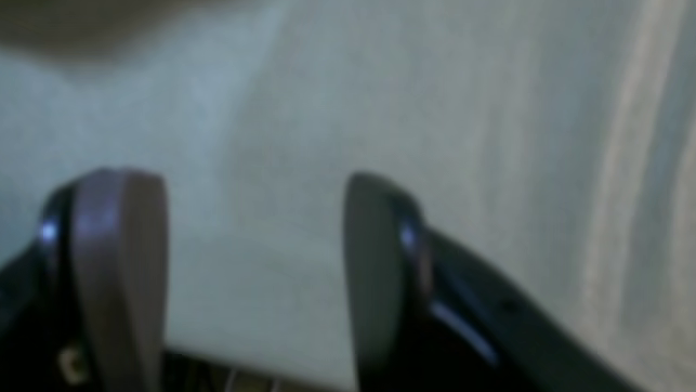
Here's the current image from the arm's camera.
far object the spot at pixel (83, 282) vs the spot at pixel (368, 68): The spot at pixel (368, 68)
the spot at pixel (489, 76) camera distance: 228 millimeters
the spot at pixel (191, 75) depth: 211 millimeters
